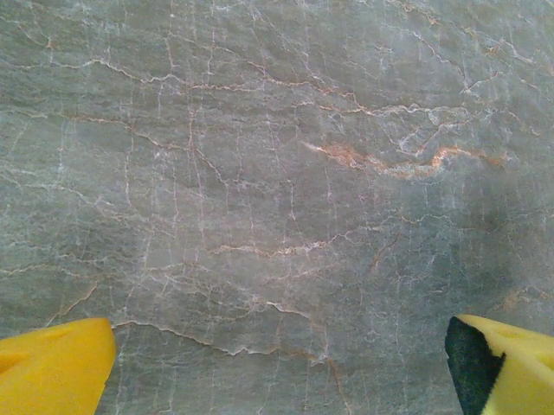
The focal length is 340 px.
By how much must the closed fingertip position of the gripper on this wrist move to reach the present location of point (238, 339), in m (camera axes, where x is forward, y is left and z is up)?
(0.050, 0.016, -0.021)

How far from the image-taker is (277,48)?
0.17 meters

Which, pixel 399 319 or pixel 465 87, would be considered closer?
pixel 399 319

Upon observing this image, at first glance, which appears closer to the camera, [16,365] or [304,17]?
[16,365]

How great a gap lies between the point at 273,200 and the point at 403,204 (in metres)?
0.09

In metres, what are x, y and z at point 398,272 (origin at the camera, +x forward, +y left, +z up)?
(0.189, -0.070, -0.036)

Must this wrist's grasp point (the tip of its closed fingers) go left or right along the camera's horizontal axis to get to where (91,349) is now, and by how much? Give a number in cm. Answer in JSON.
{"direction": "left", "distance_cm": 4.7}

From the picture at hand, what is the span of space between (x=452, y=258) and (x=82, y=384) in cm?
20.5

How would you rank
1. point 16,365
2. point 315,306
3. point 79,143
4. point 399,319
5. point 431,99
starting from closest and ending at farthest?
1. point 16,365
2. point 79,143
3. point 315,306
4. point 399,319
5. point 431,99

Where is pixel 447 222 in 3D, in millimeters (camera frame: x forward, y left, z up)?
(213, -109, -9)

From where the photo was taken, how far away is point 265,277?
15.3cm

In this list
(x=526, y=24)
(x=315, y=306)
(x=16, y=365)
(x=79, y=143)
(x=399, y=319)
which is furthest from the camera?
(x=526, y=24)

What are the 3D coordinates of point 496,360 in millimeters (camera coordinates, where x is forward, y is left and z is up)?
(73, -48, -33)

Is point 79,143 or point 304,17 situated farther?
point 304,17

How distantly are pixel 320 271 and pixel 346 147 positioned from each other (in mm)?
67

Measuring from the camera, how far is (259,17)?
167mm

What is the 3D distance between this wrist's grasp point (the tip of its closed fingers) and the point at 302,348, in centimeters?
7.2

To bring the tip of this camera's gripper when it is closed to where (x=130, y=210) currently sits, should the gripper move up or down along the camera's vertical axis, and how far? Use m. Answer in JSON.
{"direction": "up", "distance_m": 0.034}

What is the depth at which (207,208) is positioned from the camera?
0.473 feet

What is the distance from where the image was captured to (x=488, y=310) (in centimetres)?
22.2

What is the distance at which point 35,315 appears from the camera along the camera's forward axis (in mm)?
113

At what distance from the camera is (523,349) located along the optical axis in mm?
69

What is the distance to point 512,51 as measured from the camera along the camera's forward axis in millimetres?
273

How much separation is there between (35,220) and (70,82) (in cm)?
5.2

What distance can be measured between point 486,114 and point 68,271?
27.6 centimetres

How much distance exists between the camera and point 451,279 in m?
0.21

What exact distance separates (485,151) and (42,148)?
263mm
